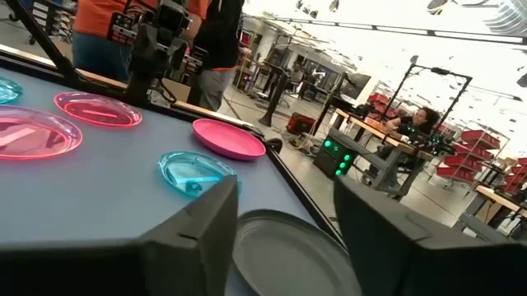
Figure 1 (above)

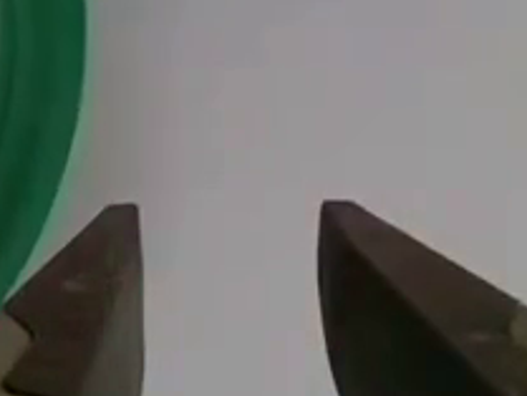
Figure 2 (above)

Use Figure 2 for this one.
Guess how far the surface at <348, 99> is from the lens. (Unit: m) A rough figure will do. Around 0.3 m.
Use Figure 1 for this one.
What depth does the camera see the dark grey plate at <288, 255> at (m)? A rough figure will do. Around 0.4 m.
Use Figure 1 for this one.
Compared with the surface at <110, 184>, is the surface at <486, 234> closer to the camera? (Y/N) N.
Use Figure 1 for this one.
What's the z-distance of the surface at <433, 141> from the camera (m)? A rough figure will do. Around 3.4 m.
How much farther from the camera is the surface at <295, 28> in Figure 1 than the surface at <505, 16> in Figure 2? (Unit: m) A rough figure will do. 5.2 m.
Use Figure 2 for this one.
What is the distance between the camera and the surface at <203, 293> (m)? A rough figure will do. Around 0.3 m.
